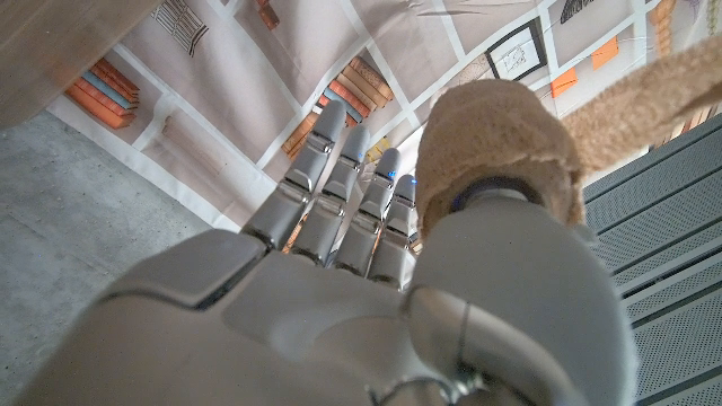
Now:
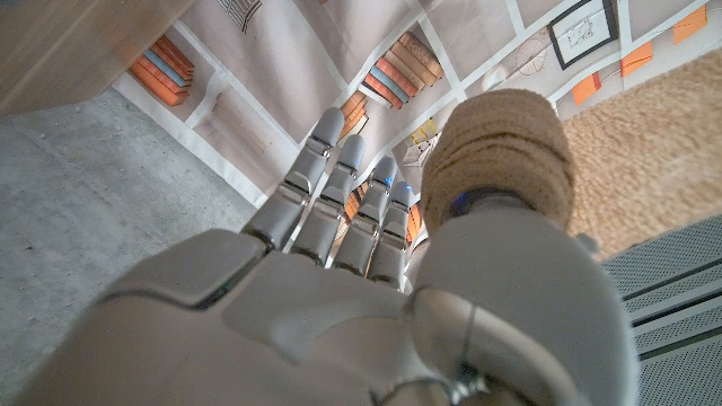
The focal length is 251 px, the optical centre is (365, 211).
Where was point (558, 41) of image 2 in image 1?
[496, 66]
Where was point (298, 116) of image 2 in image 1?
[254, 137]
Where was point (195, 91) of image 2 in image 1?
[142, 114]
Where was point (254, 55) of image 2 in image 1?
[203, 78]
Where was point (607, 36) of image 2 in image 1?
[537, 62]
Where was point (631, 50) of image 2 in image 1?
[558, 74]
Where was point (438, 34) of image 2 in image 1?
[386, 59]
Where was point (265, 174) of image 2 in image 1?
[223, 194]
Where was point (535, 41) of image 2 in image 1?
[475, 66]
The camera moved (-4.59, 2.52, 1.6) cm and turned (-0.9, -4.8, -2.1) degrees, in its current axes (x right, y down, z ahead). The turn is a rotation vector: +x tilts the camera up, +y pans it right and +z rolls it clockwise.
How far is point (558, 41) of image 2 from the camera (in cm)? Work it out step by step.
Same point in image 1: (496, 66)
Lens distortion: small, but non-square pixels can throw off triangulation
Depth ≈ 50.8 cm
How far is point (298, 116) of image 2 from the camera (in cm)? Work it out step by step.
Same point in image 1: (254, 137)
Lens distortion: small, but non-square pixels can throw off triangulation
Depth ≈ 55.8 cm
